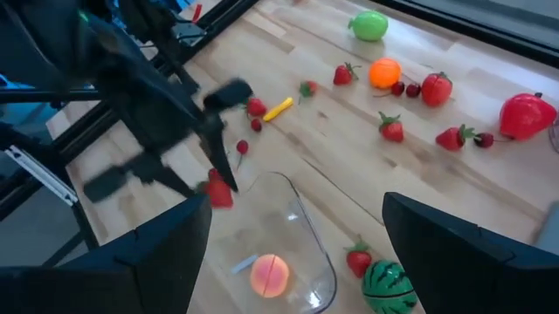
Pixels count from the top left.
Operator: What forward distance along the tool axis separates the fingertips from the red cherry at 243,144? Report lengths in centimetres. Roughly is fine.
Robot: 39 cm
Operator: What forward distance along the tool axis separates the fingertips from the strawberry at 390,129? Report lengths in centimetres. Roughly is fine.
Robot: 32 cm
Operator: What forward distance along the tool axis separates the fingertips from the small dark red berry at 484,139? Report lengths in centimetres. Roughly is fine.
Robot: 29 cm
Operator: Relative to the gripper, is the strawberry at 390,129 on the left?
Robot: No
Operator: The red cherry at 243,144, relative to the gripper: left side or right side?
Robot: Left
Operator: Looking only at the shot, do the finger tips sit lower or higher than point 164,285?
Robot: Higher
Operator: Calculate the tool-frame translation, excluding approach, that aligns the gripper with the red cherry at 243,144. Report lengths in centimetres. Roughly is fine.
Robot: 7 cm left, then 10 cm down
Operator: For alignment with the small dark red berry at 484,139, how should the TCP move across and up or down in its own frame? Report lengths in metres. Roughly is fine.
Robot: 0.28 m right, then 0.06 m down
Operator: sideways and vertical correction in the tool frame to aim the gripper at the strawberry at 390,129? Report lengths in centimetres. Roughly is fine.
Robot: 16 cm right, then 6 cm down
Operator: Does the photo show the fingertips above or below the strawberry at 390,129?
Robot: Below
